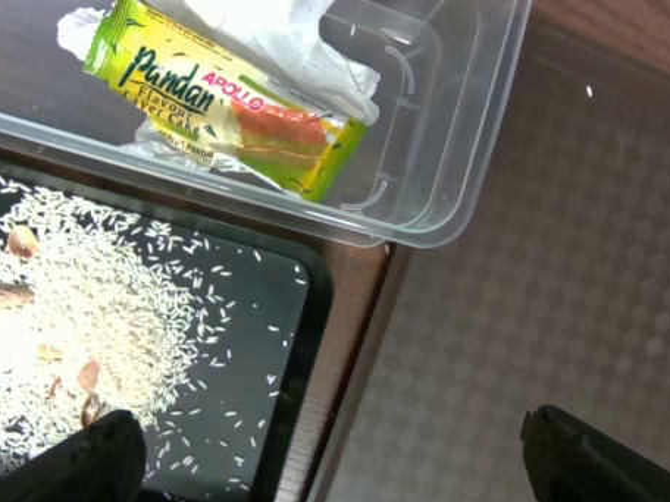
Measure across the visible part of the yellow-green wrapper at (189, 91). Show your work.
Actual span: about 13.3 cm
Endpoints: (94, 39), (337, 173)
Apparent span = sqrt((337 - 94)^2 + (173 - 39)^2) = 277 px
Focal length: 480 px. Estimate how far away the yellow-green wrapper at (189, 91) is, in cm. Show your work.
Distance from the camera = focal length * actual span / apparent span = 480 * 13.3 / 277 = 23.0 cm
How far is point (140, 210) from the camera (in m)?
0.276
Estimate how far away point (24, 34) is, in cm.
26.4
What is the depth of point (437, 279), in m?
0.300
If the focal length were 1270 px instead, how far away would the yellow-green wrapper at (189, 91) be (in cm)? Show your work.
Distance from the camera = focal length * actual span / apparent span = 1270 * 13.3 / 277 = 61.0 cm
